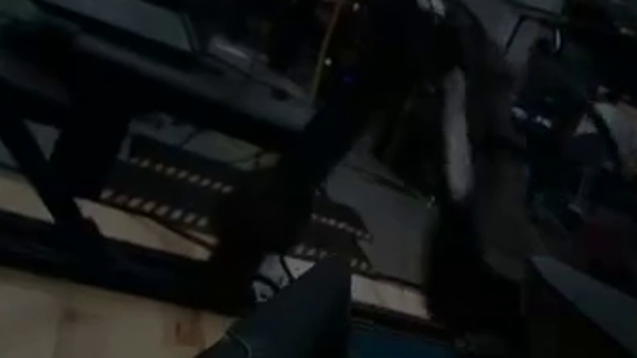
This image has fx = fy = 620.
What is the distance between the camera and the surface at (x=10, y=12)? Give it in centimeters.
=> 99.2cm
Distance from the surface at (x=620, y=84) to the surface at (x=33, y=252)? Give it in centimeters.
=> 532.8cm
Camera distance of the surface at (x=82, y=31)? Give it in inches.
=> 37.6in
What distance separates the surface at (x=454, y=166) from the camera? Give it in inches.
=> 15.1in
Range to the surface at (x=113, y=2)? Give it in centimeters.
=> 110.0cm
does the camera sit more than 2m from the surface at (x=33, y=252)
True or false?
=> false
